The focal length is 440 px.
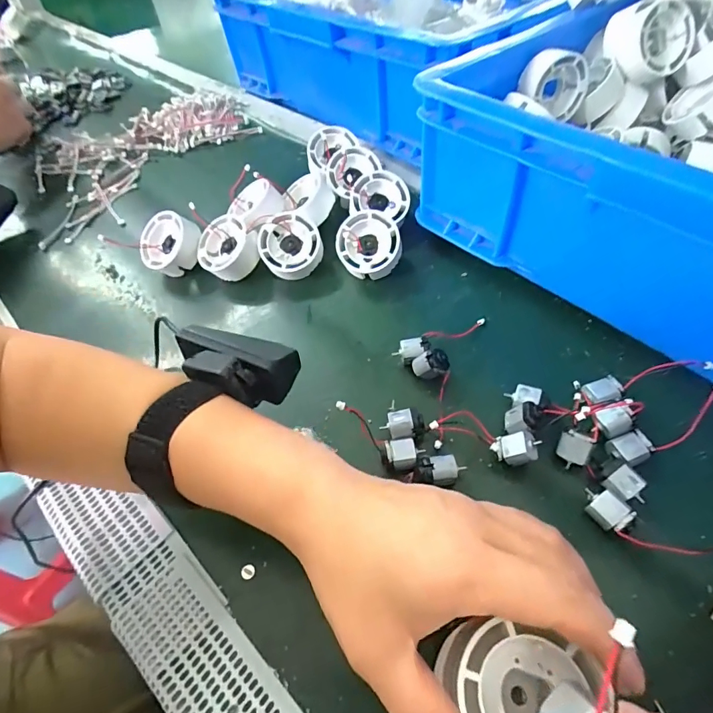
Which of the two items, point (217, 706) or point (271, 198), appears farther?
point (271, 198)

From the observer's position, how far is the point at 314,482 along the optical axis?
0.195 meters

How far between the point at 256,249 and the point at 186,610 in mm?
280

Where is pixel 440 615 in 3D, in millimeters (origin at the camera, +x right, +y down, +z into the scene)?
(29, 90, 154)

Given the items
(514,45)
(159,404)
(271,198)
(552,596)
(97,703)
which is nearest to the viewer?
(552,596)

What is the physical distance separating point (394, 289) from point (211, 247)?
0.576 feet

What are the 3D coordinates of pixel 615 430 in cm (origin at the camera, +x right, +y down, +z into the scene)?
(16.5, 4.7, 28.1)

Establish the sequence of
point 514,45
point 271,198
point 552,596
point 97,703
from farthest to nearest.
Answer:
point 271,198
point 514,45
point 97,703
point 552,596

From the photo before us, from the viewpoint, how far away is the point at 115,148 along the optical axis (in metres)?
0.568

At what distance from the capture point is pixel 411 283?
1.288ft

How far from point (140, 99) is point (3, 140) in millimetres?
213

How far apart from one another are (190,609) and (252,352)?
0.154 meters

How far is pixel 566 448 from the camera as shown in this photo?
279 millimetres

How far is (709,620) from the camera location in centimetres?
23.1

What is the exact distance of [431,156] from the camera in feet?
1.174

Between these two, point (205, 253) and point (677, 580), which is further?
point (205, 253)

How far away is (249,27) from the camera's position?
561mm

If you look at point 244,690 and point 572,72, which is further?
point 572,72

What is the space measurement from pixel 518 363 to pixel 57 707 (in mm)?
372

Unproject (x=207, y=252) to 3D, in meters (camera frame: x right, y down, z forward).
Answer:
(-0.138, -0.097, 0.409)

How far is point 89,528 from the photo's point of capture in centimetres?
28.6

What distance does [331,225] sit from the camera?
1.422 feet

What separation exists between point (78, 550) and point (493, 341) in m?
0.321
